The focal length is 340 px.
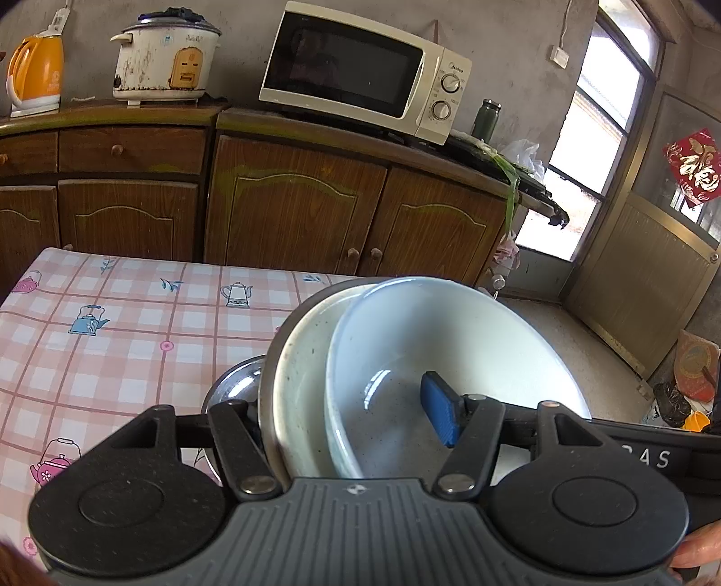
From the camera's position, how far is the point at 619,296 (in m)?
1.679

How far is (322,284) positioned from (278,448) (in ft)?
1.676

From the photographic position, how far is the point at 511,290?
6.191 ft

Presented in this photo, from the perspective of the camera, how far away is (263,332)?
45.1 cm

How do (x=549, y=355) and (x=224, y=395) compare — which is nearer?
(x=549, y=355)

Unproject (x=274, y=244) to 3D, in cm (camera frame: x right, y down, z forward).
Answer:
(-18.3, -13.7, 71.1)

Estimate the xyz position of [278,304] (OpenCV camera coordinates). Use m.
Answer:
(-0.123, -0.006, 0.510)

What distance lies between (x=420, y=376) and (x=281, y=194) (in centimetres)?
59.3

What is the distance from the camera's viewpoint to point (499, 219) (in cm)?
81.0

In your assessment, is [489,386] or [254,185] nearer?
[489,386]

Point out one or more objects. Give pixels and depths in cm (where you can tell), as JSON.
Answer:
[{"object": "rice cooker", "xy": [162, 59], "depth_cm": 49.8}, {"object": "pink checked teapot cloth", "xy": [113, 343], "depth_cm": 34.2}, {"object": "orange kettle", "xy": [36, 72]}, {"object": "microwave", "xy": [361, 77], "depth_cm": 59.9}, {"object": "door", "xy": [640, 280], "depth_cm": 153.3}, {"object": "white bowl", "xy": [451, 343], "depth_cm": 15.6}]

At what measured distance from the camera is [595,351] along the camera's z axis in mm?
1681

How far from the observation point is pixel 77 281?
0.392 metres

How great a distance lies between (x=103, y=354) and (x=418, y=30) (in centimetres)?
123.7

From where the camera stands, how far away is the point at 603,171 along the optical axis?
5.216 feet

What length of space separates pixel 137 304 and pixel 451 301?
44.2cm

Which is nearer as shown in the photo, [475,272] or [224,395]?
[224,395]

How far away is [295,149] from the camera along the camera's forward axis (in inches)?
23.67
